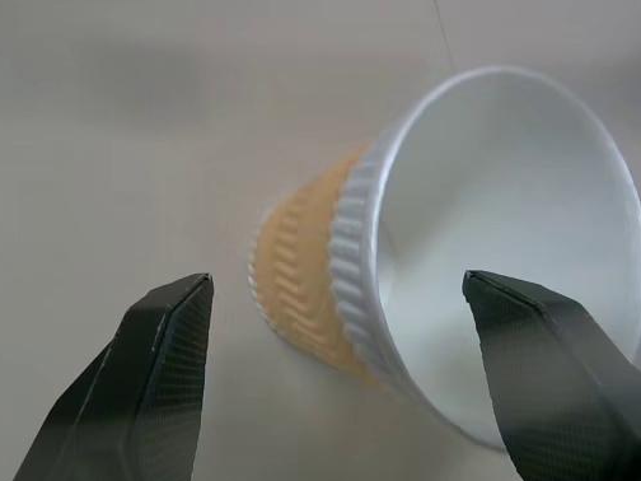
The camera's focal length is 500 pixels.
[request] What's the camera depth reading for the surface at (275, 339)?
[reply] 6.4 in
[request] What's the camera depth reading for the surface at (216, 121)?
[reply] 6.4 in
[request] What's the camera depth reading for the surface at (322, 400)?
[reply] 6.5 in
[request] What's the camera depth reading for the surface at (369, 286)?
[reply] 3.4 in
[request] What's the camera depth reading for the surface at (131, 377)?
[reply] 2.5 in
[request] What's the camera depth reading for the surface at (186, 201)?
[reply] 6.1 in
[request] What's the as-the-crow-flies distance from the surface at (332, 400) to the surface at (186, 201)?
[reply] 3.1 in
